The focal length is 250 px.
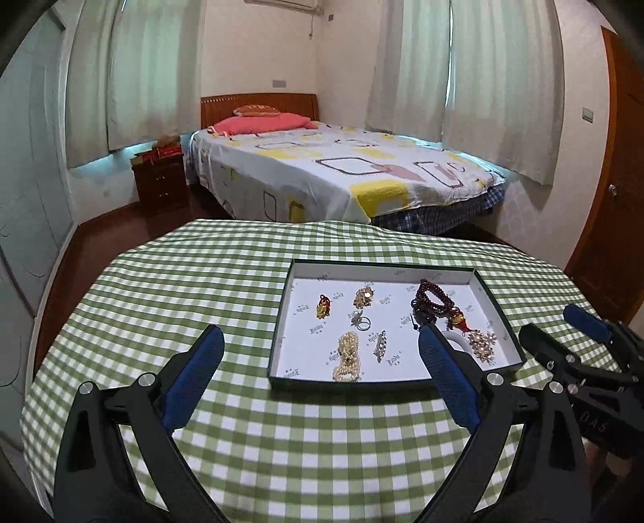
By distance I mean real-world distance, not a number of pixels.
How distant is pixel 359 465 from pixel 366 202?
1.871 feet

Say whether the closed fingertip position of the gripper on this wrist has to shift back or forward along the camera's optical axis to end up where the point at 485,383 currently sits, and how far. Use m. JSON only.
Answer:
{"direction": "back", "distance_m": 0.066}

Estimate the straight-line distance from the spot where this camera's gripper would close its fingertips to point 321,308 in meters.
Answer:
0.22

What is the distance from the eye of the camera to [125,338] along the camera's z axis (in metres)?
0.27

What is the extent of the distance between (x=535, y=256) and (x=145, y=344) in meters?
2.06

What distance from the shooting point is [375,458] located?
0.18m

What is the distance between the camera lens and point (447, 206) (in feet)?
3.02

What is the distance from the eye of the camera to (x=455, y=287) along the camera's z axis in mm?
405

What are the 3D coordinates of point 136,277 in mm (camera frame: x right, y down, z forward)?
(-365, 35, 387)

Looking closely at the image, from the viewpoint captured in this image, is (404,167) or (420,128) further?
(420,128)

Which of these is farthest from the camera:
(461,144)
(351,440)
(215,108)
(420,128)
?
(215,108)

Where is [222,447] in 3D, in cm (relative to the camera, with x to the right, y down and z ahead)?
(-10.1, 19.0, 18.2)

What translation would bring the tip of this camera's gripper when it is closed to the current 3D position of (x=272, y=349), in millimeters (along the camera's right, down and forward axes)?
(-54, 63, 125)

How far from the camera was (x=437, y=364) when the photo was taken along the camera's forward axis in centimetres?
9.1

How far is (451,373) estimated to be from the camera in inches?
3.13

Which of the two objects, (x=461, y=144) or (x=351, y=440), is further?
(x=461, y=144)

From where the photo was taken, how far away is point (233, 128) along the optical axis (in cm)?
175.1

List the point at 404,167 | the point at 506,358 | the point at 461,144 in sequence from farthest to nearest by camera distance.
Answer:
the point at 461,144, the point at 404,167, the point at 506,358

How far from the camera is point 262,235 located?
1.692 ft

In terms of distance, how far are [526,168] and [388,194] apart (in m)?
1.33

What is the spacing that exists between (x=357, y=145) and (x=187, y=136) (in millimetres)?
1663

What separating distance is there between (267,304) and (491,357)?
34.5 cm

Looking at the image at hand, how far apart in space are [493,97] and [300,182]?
1.52 metres

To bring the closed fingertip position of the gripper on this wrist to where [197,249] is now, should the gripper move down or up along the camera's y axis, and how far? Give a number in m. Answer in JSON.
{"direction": "up", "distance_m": 0.056}

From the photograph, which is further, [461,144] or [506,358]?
[461,144]

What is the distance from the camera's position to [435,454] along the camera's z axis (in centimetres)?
17.9

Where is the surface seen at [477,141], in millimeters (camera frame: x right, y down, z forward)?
(1076, -822, 1336)
